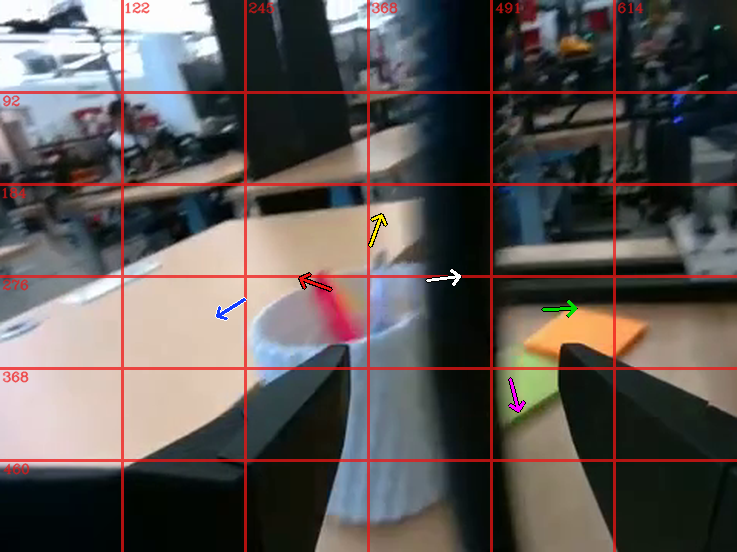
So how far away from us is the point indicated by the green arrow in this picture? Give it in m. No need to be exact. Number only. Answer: 0.46
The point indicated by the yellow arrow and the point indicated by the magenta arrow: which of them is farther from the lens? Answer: point indicated by the yellow arrow
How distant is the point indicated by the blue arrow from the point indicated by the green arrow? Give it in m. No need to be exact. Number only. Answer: 0.51
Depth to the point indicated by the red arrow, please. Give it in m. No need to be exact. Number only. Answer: 0.83
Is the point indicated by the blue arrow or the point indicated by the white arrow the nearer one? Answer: point indicated by the white arrow
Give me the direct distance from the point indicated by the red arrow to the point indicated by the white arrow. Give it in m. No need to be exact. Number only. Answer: 0.74
